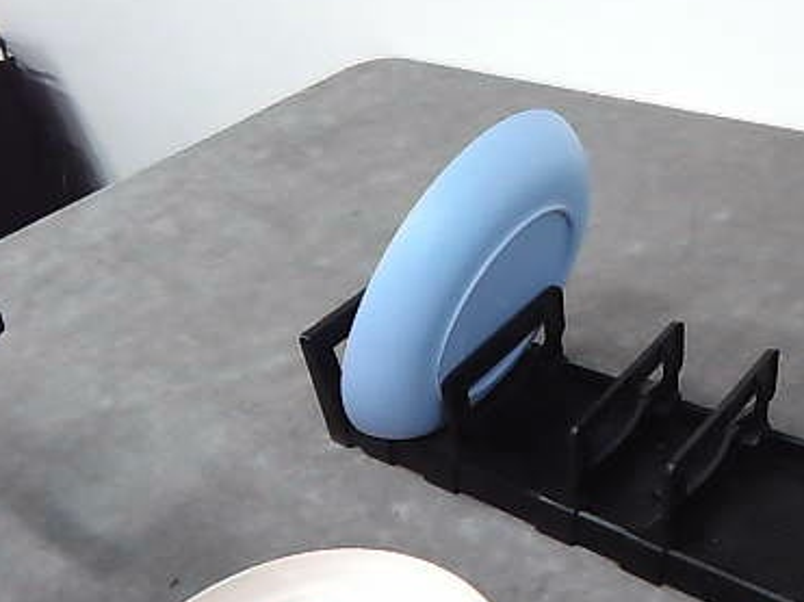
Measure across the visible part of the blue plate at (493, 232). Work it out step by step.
True size ≈ 18.4 cm
Opposite edges: (345, 408), (578, 140)
Apparent size = √((578 - 345)² + (408 - 140)²) = 355 px
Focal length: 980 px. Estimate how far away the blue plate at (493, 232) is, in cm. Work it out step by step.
Depth = focal length × true size / apparent size = 980 × 18.4 / 355 = 50.8 cm
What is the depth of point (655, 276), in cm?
70.2
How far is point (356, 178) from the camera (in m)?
0.887
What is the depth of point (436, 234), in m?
0.444
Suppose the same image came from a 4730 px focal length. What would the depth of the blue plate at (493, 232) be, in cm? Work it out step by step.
Depth = focal length × true size / apparent size = 4730 × 18.4 / 355 = 245.2 cm
